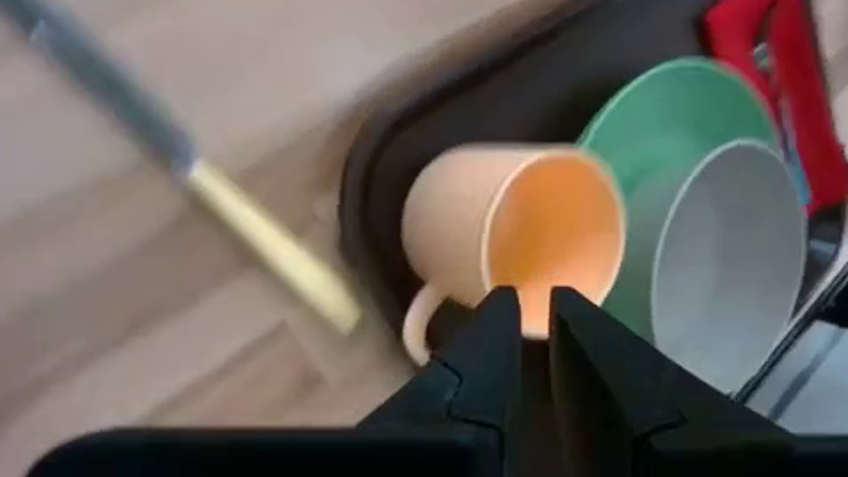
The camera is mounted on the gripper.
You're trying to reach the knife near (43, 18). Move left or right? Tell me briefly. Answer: I'm going with left.
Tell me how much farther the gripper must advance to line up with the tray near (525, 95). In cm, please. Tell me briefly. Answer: About 26.0 cm along the axis.
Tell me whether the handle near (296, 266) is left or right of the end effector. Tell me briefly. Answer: Confirmed: left.
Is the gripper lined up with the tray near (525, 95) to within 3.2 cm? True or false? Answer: True.
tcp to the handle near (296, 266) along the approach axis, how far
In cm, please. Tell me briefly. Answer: About 15.4 cm.
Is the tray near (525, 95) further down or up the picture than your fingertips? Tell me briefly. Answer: The tray near (525, 95) is further up in the picture.
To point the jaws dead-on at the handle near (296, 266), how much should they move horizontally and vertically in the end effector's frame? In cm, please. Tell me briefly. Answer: You'd move 10.2 cm to the left and 6.0 cm down.
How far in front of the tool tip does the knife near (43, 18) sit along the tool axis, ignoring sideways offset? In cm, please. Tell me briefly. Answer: That'd be 13.5 cm.
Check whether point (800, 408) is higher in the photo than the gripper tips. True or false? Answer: False.
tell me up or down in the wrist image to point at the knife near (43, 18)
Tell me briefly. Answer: Up, toward the knife near (43, 18).
